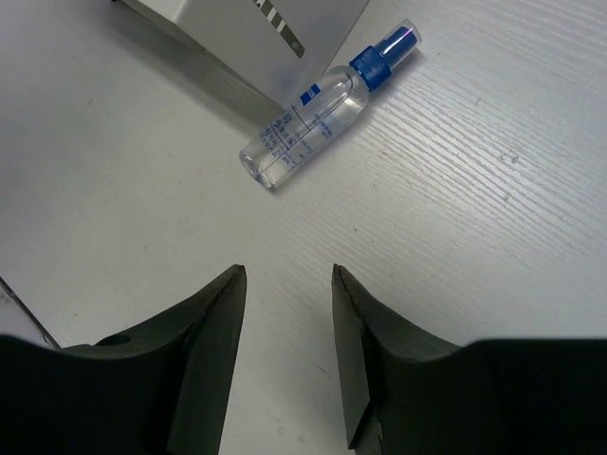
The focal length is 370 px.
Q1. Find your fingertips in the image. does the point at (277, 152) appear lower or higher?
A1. higher

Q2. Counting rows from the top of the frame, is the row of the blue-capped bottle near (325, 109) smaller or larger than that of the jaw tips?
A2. smaller

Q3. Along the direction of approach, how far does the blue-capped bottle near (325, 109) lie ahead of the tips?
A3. 12.0 centimeters

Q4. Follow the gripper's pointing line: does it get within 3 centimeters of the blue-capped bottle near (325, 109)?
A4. yes

